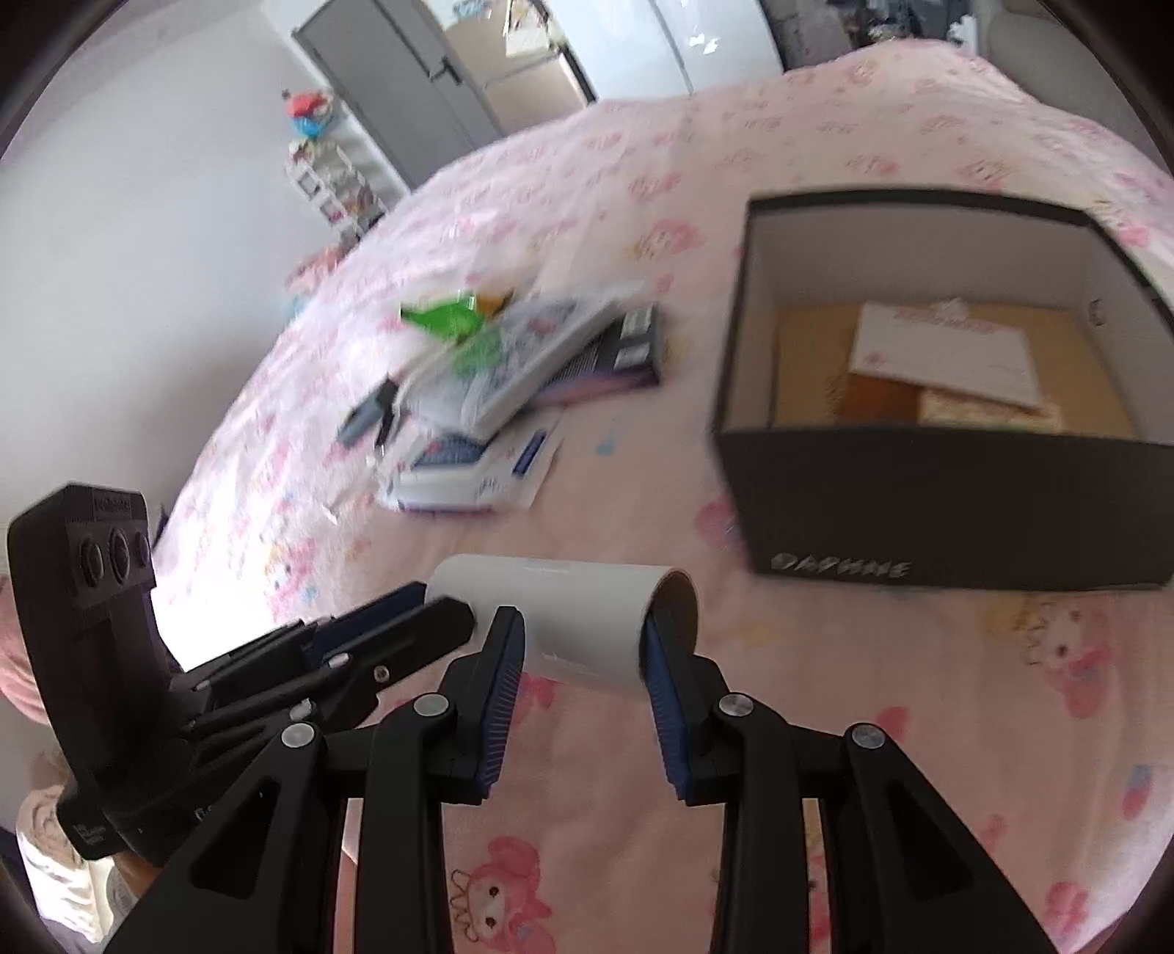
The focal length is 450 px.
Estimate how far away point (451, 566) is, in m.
0.158
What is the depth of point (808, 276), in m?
0.283
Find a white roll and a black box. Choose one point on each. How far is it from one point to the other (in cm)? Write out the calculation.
White roll: at (585, 614), depth ≈ 11.7 cm
Black box: at (910, 505), depth ≈ 13.6 cm
Offset in the image plane ≈ 12.5 cm
Depth offset = 13.6 − 11.7 = 1.9 cm
Distance = √(offset in the image plane² + depth offset²) = √(12.5² + 1.9²) = 12.6 cm
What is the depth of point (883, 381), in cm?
22.9
